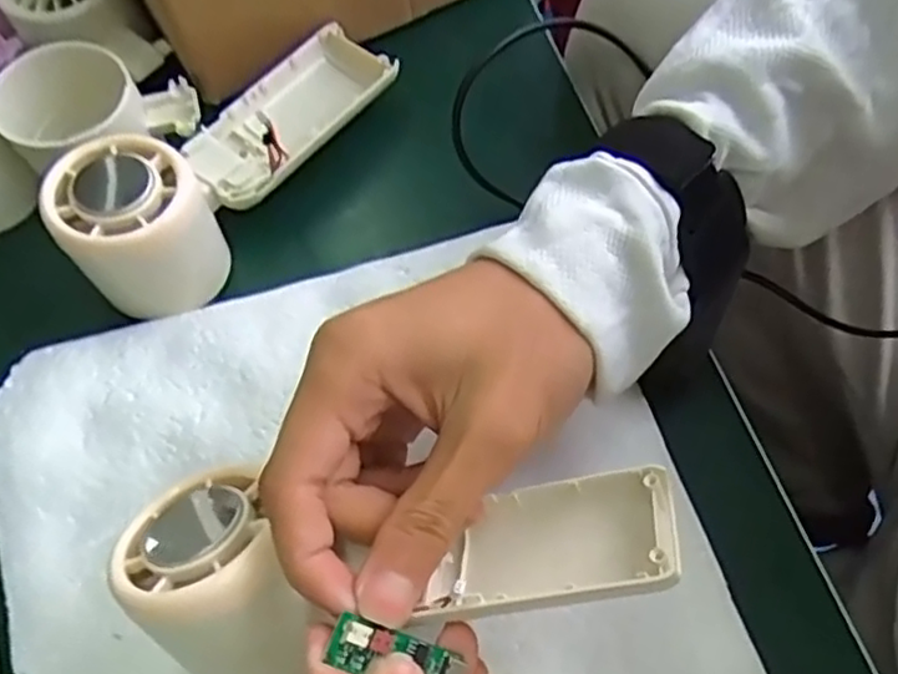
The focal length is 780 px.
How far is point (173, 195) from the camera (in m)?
0.31
